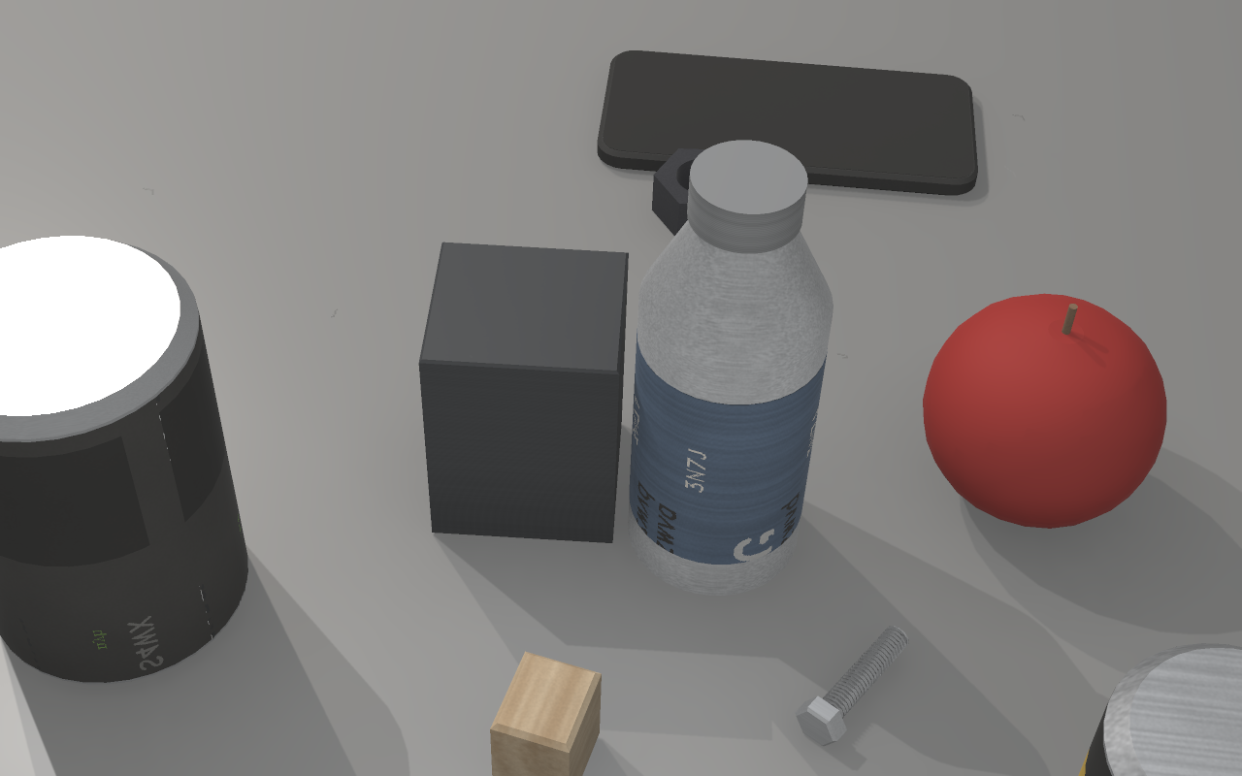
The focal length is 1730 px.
Q: Tell me the distance between the phone at (x=797, y=116) and the block at (x=546, y=720). Answer in mm.
A: 308 mm
Q: In this picture, how far from the camera is the phone at (x=797, y=116) (mm)?
A: 675 mm
Q: ok so pixel (x=59, y=233) and the block at (x=546, y=720), which one is further away from the camera in this shot
A: pixel (x=59, y=233)
Q: What depth does the camera see pixel (x=1169, y=135) at (mm)?
A: 688 mm
Q: How far from the camera would you say pixel (x=477, y=470) is (mm)?
A: 512 mm
Q: What's the distance from my viewpoint to the bottle at (x=728, y=376) (mm)?
A: 454 mm
Q: Tell me the distance from the camera to the can at (x=110, y=466). Answer in mm.
A: 429 mm
